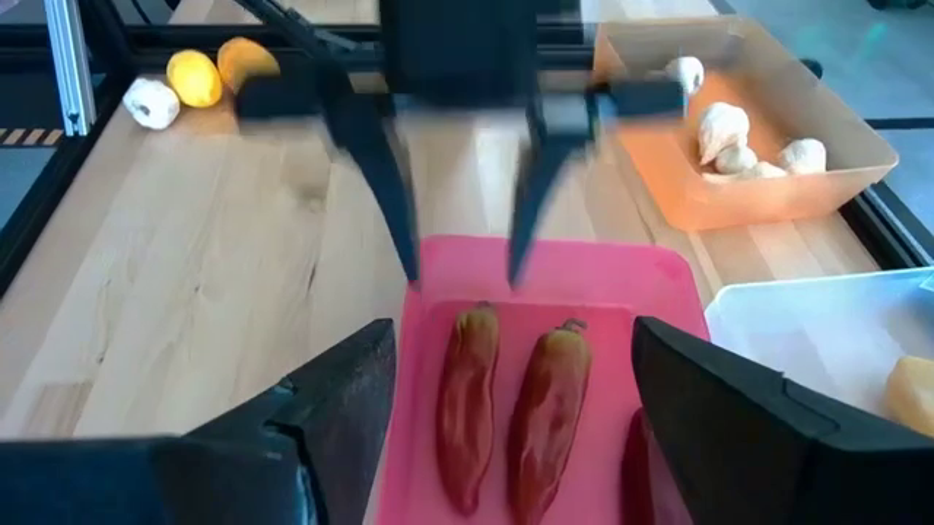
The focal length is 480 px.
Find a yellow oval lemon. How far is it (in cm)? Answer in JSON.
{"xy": [193, 73], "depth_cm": 47.5}
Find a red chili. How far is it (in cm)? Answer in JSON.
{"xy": [464, 395], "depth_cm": 29.2}
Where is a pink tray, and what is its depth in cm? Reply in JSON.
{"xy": [599, 283], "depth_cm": 34.9}
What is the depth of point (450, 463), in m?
0.278
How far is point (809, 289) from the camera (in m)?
0.324
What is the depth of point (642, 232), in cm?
41.8
